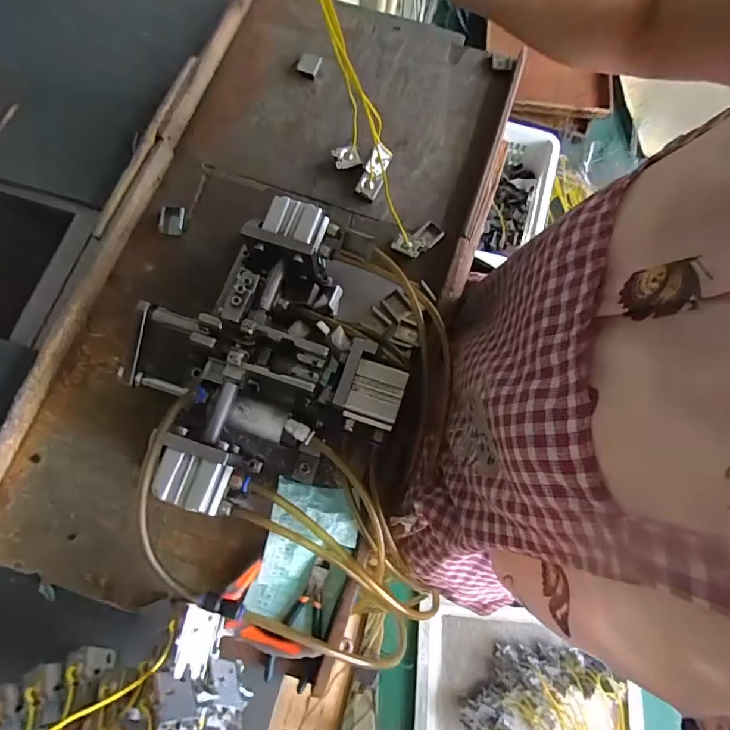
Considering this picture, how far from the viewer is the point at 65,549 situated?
1.543 ft

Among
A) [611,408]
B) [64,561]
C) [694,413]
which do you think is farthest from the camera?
[64,561]

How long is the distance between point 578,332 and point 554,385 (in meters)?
0.029

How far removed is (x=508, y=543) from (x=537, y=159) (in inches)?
45.21

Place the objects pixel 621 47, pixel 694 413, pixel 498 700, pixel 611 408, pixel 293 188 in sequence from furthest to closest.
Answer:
pixel 498 700 > pixel 293 188 > pixel 621 47 > pixel 611 408 > pixel 694 413

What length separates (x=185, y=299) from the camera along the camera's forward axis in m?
0.546

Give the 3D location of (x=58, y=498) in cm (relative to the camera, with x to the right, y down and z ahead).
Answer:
(-31.8, 13.8, 48.1)

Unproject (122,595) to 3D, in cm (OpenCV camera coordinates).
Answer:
(-24.0, 22.9, 46.0)

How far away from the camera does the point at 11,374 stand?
53.4cm

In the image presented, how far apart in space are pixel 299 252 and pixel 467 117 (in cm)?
33.1

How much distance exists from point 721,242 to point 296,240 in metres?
0.352

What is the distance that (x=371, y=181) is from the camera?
0.566 m

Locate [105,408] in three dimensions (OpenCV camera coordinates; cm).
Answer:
(-28.0, 4.7, 49.9)

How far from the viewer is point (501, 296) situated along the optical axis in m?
0.371

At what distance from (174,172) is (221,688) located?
0.549m

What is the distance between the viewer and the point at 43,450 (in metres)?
0.489

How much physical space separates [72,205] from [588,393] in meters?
0.639

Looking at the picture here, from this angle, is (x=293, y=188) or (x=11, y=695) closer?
(x=11, y=695)

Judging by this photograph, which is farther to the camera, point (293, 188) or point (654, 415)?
point (293, 188)

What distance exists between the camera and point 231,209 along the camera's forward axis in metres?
0.572

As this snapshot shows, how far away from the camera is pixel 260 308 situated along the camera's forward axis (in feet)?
1.528

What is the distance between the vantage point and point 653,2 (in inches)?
13.14
